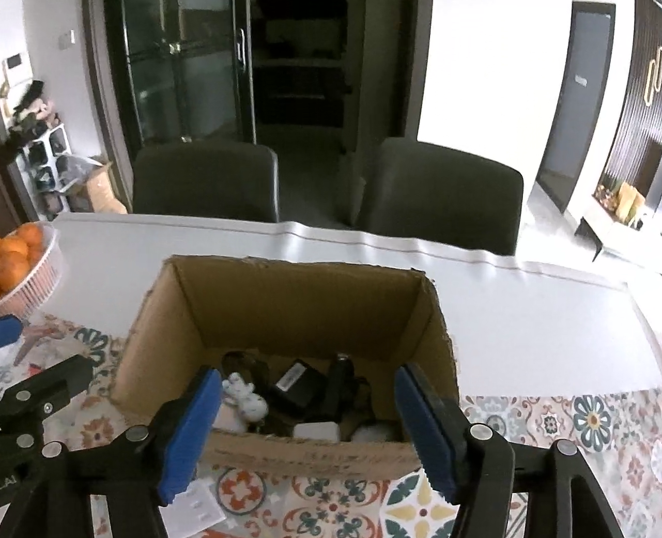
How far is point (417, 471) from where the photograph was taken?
27.0 centimetres

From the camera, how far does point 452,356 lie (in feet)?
0.663

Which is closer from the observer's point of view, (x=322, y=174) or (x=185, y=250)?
(x=185, y=250)

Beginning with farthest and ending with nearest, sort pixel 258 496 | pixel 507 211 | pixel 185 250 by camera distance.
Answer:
1. pixel 507 211
2. pixel 185 250
3. pixel 258 496

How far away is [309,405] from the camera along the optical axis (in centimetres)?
29.0

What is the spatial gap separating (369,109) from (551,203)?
2.255 m

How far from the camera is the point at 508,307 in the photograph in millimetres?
449

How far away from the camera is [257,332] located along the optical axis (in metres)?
0.326

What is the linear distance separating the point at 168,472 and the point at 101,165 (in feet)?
6.106

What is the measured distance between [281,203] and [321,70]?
1.500 metres

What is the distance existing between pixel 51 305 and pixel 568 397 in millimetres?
823

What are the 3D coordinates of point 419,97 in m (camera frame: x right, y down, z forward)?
(0.355, -0.669, 1.085)

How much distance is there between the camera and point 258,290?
0.282 metres

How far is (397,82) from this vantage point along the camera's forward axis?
123.6cm

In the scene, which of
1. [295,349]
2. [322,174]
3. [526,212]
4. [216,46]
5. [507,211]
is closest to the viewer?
[295,349]

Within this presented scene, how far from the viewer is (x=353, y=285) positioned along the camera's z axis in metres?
0.274

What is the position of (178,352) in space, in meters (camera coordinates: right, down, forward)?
(-0.148, 0.081, 0.278)

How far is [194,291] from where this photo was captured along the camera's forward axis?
0.287 metres

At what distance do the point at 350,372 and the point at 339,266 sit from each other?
11.9 centimetres

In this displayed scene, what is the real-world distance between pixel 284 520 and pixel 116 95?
1.853 m

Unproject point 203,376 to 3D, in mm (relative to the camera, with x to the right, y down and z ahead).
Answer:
(-45, 38, 102)

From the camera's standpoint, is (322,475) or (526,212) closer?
(322,475)

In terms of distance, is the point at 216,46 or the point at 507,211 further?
the point at 216,46
